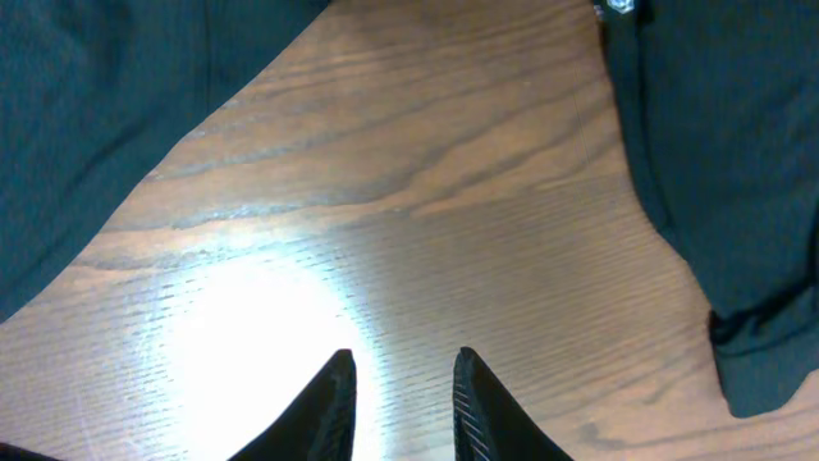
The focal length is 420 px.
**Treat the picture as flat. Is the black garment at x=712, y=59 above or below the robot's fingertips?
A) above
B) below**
A) above

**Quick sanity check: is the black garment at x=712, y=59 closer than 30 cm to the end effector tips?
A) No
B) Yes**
B) Yes

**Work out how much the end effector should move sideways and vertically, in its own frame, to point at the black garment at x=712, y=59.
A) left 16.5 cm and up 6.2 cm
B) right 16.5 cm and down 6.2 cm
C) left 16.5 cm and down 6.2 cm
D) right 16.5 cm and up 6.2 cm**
D) right 16.5 cm and up 6.2 cm

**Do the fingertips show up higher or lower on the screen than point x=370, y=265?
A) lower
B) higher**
A) lower

